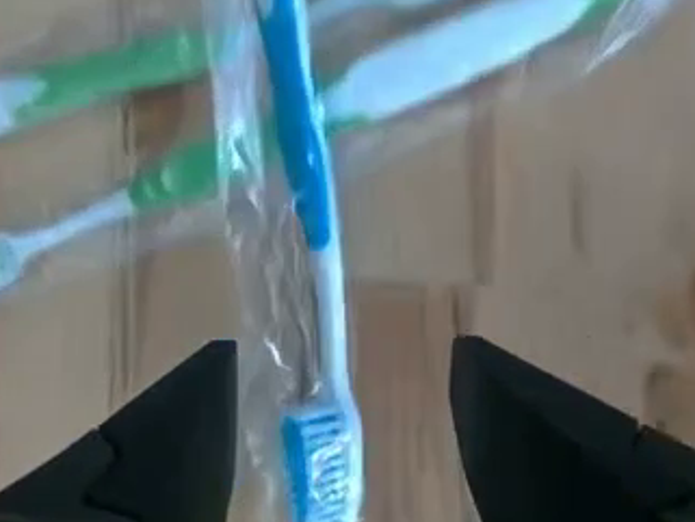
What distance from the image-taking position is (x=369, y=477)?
164mm

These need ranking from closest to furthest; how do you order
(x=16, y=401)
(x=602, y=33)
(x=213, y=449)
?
(x=213, y=449) < (x=602, y=33) < (x=16, y=401)

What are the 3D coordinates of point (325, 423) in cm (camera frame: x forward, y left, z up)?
(14.7, 0.5, -3.4)

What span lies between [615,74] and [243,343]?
101 mm

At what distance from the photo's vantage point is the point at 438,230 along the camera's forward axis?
15.6cm

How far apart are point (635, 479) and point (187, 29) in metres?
0.14

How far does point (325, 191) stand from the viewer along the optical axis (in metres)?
0.14

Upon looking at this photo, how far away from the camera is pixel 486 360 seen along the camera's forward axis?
0.10m

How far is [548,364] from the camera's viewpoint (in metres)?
0.15

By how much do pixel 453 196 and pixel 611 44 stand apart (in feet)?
0.14

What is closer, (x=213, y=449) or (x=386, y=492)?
(x=213, y=449)

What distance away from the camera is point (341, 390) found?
5.86 inches

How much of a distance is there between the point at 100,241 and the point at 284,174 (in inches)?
2.23

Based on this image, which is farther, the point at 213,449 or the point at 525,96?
the point at 525,96

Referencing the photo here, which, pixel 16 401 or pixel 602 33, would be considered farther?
pixel 16 401

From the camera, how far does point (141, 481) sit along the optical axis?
0.06 m

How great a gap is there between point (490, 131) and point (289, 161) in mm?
44

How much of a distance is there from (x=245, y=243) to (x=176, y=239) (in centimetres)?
1.9

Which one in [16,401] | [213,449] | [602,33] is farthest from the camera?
[16,401]

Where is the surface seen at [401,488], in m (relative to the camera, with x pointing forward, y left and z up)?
(0.162, -0.012, -0.052)

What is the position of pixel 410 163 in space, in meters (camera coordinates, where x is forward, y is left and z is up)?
(0.156, -0.014, 0.022)

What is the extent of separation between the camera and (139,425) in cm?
7.3

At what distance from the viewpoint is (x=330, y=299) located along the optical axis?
148 millimetres
